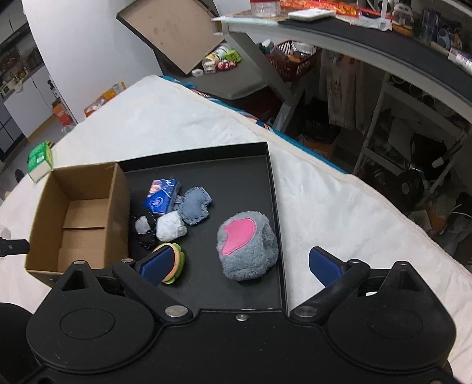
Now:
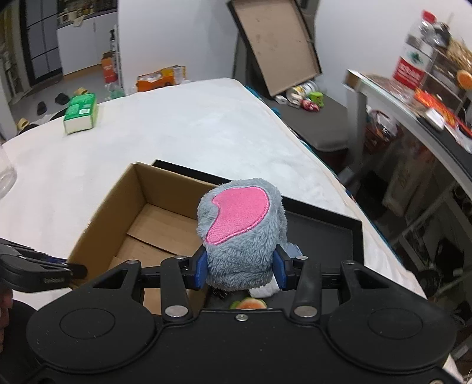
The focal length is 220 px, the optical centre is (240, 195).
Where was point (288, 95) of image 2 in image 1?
[203, 66]
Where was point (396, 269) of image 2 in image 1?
[329, 175]
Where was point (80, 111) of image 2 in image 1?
[37, 160]
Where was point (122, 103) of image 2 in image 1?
[68, 139]
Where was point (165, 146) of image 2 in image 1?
[101, 155]
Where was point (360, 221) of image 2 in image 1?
[266, 142]
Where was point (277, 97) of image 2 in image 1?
[193, 72]
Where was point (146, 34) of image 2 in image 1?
[77, 70]
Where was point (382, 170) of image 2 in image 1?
[324, 94]
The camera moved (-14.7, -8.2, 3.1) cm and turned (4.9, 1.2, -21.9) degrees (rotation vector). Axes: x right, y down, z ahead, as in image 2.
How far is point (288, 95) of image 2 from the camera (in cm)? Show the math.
In image 1: (203, 66)
Lens distortion: too large to triangulate
Depth ~ 73.1 cm
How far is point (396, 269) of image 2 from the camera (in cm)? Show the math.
In image 1: (329, 175)
Lens distortion: too large to triangulate
Depth ~ 30.8 cm
